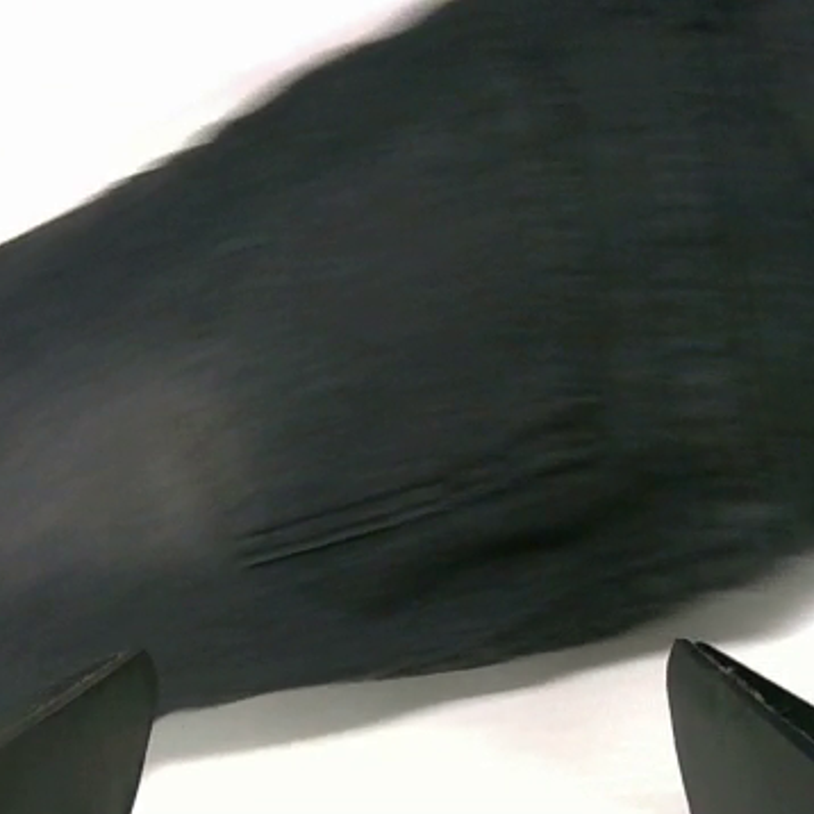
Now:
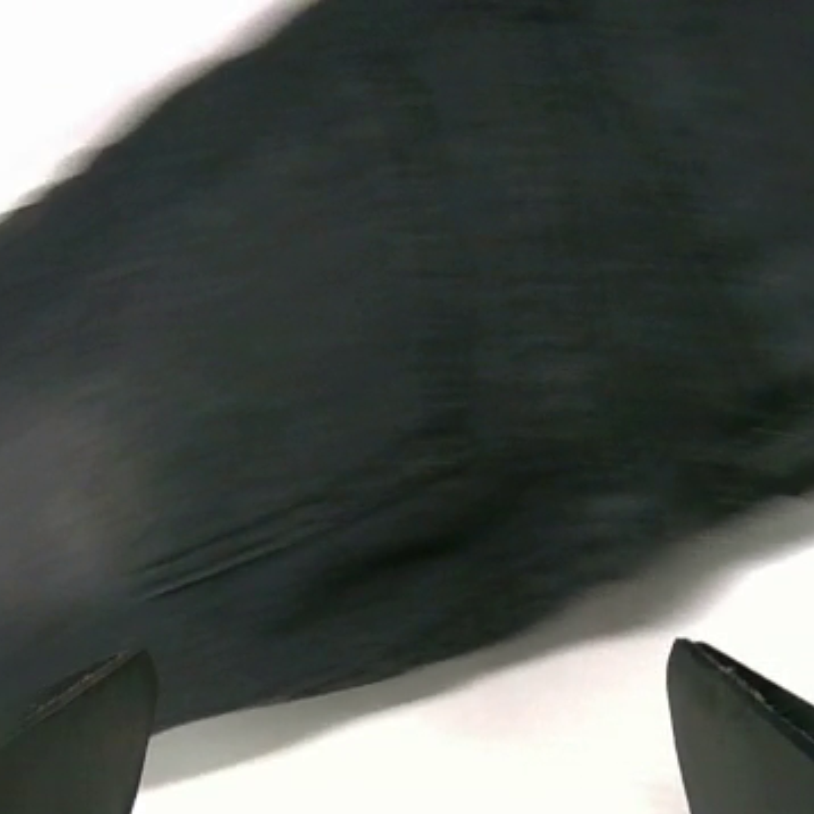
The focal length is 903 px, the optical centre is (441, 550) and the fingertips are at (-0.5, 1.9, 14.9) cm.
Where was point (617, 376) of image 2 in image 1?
[763, 386]
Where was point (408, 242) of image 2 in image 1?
[547, 237]
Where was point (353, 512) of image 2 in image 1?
[470, 497]
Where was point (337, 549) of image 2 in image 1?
[448, 532]
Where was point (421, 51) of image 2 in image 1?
[573, 51]
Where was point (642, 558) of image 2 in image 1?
[762, 568]
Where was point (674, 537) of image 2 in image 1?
[797, 550]
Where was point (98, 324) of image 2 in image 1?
[215, 290]
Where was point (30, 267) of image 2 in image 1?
[151, 229]
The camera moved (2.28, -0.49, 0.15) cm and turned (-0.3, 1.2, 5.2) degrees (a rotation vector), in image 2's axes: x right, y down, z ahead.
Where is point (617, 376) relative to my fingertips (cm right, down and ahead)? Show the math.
In image 1: (763, 386)
Lens distortion: small
With the camera's turn undone = (763, 386) rotated by (0.3, -1.2, -5.2) degrees = (726, 355)
Parallax in x = 726 - 617 = 109 px
Pixels from centre = 726 - 441 = 285 px
Depth = (focal length × move right - pixels from centre × move ahead) / parallax = (903 × 2.28 - 285 × 0.15) / 109 = (2058.84 - 42.75) / 109 = 2016.09 / 109 = 18.5 cm
Right of the camera = (x - centre x) × depth / focal length = (617 - 441) × 18.5 / 903 = 3.6 cm
Down from the camera = (y - centre y) × depth / focal length = (376 - 550) × 18.5 / 903 = -3.6 cm
From the fingertips = (right, down, depth) - fingertips = (3.6, -3.6, 18.5) - (-0.5, 1.9, 14.9) = (4.1, -5.5, 3.6) cm
If I closed now, would that point be between the fingertips? no
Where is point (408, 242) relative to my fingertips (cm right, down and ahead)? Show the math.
In image 1: (547, 237)
Lens distortion: small
With the camera's turn undone = (547, 237) rotated by (0.3, -1.2, -5.2) degrees = (499, 225)
Parallax in x = 499 - 408 = 91 px
Pixels from centre = 499 - 441 = 58 px
Depth = (focal length × move right - pixels from centre × move ahead) / parallax = (903 × 2.28 - 58 × 0.15) / 91 = (2058.84 - 8.7) / 91 = 2050.14 / 91 = 22.5 cm
Right of the camera = (x - centre x) × depth / focal length = (408 - 441) × 22.5 / 903 = -0.8 cm
Down from the camera = (y - centre y) × depth / focal length = (242 - 550) × 22.5 / 903 = -7.7 cm
From the fingertips = (right, down, depth) - fingertips = (-0.8, -7.7, 22.5) - (-0.5, 1.9, 14.9) = (-0.3, -9.6, 7.6) cm
If I closed now, would that point be between the fingertips? no
